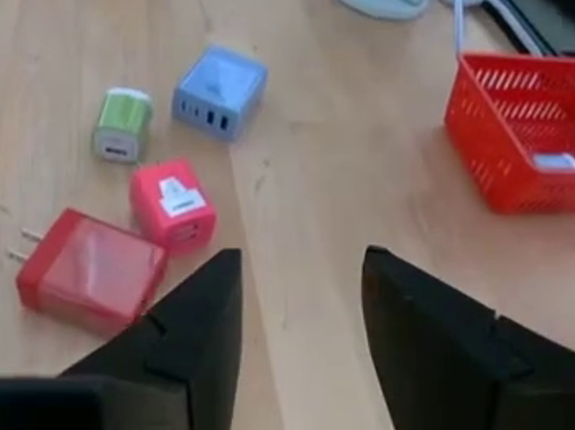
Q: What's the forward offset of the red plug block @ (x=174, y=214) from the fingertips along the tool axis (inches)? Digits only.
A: 5.4
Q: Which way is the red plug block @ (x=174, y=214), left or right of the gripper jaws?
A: left
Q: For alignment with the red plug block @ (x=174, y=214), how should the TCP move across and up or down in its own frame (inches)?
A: left: 1.9, down: 2.0
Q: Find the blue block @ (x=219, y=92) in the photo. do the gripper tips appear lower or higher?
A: lower
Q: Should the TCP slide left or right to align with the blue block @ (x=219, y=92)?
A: left
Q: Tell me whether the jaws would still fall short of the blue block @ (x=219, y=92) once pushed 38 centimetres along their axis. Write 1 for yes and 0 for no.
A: 0
